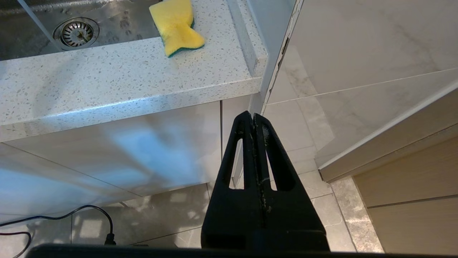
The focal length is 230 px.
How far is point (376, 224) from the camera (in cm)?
95.6
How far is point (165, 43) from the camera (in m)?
0.328
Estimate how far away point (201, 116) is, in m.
0.427
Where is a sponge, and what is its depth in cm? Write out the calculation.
Location: (170, 12)
Endpoints: (159, 32), (193, 20)
Size in pixels = √((193 - 159)² + (32 - 20)²) = 36 px
Actual size ≈ 5.4 cm
Distance from the camera = focal length · actual size / size in pixels = 230 · 5.4 / 36 = 34.5 cm
